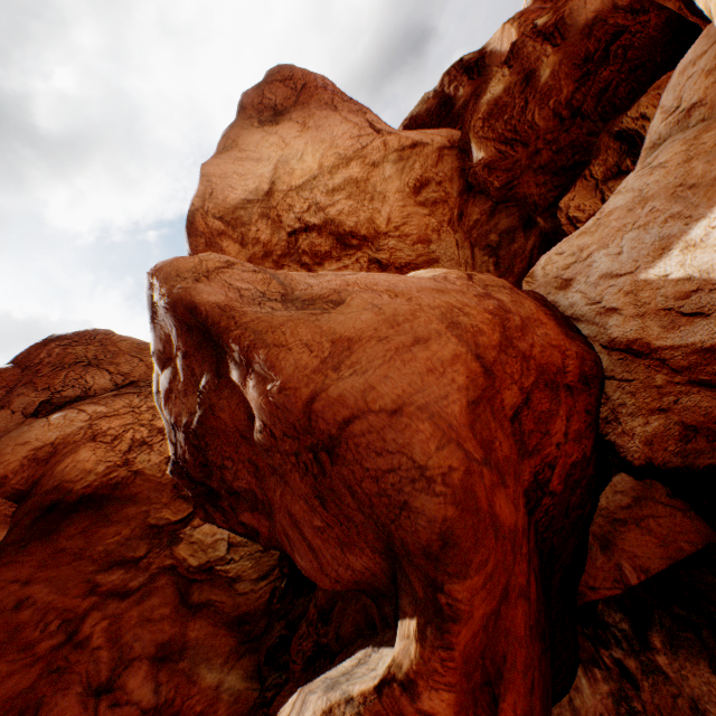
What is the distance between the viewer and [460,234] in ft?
61.0

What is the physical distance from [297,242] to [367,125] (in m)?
8.08

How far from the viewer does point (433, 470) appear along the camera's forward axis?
358 cm

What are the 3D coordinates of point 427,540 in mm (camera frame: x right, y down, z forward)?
(691, 1807, 3537)

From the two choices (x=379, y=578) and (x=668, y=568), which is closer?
(x=379, y=578)

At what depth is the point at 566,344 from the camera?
24.5ft

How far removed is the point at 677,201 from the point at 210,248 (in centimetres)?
1897

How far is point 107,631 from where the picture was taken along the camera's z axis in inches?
387

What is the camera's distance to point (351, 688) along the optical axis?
3844 millimetres

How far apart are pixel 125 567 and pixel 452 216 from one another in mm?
19766

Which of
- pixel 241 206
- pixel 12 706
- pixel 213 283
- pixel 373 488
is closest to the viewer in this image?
pixel 373 488

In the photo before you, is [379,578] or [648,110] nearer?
[379,578]

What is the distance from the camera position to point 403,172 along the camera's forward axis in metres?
18.1

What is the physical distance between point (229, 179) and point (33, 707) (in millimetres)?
20497

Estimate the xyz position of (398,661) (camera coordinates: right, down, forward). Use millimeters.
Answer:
(419, 3119, 3676)

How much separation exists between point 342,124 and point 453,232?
8.80m

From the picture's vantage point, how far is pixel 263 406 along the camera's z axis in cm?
481

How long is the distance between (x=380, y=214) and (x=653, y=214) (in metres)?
12.4

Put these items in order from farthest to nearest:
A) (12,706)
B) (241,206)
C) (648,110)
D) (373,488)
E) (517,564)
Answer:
(241,206), (648,110), (12,706), (517,564), (373,488)

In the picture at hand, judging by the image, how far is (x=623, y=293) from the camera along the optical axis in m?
8.00

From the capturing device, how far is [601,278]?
332 inches

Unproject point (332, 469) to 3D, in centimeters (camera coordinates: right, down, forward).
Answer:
(-31, 135, 435)

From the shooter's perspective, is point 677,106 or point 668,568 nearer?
point 677,106
